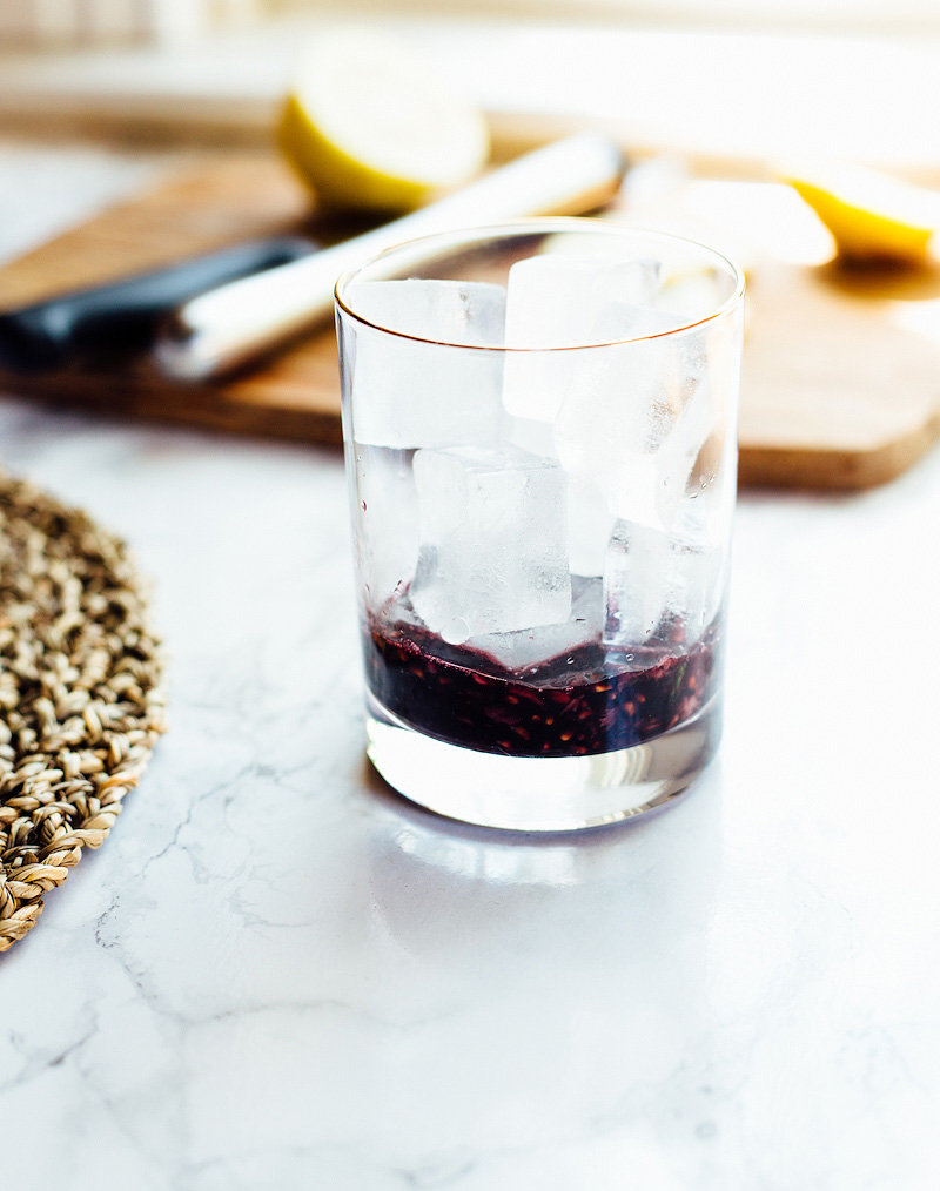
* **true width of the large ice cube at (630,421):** 3.6 centimeters.
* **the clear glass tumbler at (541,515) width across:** 7.0 centimeters.
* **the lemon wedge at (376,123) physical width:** 6.3 centimeters.
